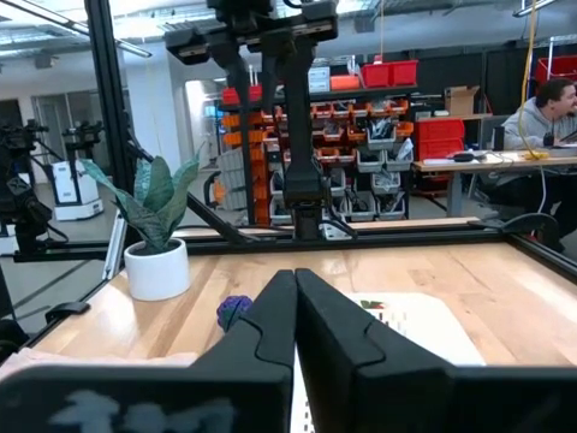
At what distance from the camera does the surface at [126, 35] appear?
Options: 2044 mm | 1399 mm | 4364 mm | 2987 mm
4364 mm
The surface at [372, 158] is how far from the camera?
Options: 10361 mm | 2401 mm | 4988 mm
2401 mm
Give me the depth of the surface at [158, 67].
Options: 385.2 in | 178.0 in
178.0 in
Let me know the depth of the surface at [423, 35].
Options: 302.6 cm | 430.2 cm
430.2 cm
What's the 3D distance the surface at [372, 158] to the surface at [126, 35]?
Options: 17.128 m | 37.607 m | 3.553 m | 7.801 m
3.553 m
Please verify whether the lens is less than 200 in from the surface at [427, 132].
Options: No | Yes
Yes
